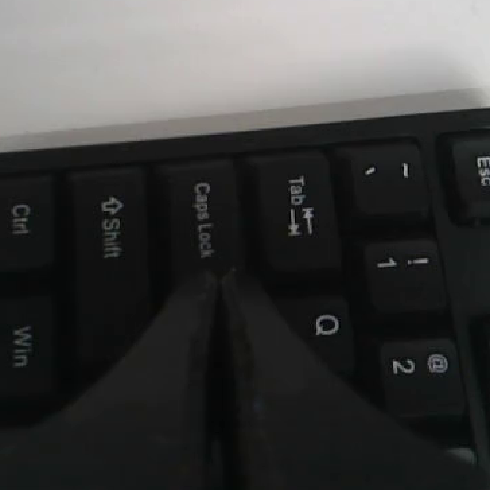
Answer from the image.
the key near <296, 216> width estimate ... 1.6 cm
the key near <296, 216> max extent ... 2.4 cm
